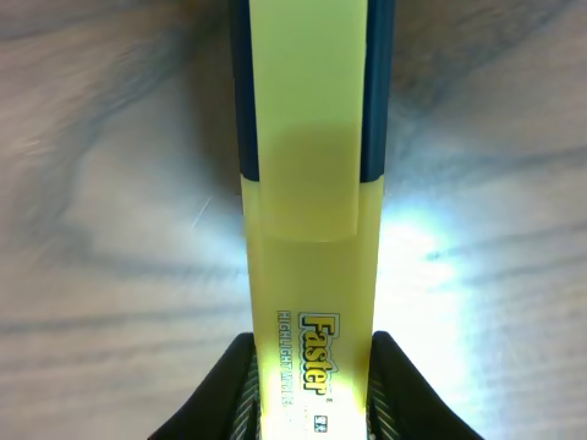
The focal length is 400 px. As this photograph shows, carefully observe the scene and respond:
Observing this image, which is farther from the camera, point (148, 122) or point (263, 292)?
point (148, 122)

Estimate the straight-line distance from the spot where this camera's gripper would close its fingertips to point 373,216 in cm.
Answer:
4.3

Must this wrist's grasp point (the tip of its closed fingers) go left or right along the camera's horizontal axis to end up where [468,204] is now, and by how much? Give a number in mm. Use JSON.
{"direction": "right", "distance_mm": 43}

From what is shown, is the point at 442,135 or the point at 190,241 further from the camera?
the point at 190,241

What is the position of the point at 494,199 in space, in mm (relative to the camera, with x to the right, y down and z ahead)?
(53, -5, 103)

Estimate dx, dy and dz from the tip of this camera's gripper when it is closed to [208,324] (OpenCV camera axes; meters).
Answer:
(-0.031, 0.000, 0.036)

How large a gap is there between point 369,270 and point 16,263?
0.111m

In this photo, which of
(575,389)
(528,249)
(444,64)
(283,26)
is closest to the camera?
(283,26)

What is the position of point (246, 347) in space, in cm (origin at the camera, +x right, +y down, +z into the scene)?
(-1.0, 2.7, 8.5)

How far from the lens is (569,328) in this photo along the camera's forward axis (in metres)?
0.121

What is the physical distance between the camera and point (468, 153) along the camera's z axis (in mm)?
97

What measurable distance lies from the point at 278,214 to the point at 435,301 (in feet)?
0.237

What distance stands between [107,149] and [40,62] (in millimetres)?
24

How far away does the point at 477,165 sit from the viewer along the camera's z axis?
99 millimetres

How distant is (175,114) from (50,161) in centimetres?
3.8

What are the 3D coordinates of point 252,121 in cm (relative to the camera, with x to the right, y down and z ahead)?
(-0.7, -1.6, 6.6)

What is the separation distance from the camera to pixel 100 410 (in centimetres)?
15.6

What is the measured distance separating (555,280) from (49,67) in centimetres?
14.7

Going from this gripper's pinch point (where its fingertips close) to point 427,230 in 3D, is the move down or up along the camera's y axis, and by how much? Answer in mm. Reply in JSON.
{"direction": "up", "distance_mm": 32}

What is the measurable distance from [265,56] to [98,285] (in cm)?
9.7

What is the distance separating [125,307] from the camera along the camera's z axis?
13.0 centimetres

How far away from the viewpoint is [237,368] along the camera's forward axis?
0.076 meters

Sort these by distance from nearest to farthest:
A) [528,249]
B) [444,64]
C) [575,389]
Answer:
[444,64] < [528,249] < [575,389]

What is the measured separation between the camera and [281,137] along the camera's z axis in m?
0.066

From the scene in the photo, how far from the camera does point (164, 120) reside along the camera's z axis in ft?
0.326

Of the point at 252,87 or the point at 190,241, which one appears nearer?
the point at 252,87

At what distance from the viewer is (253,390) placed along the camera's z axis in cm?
8.6
